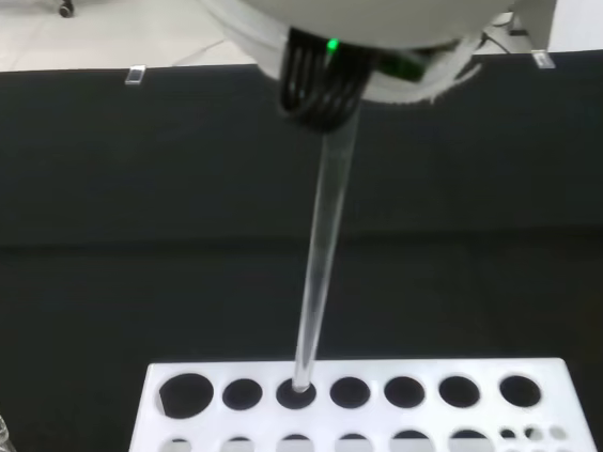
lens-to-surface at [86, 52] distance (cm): 251
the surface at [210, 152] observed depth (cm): 68
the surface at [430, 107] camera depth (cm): 73
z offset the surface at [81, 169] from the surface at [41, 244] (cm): 9
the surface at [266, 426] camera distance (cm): 33
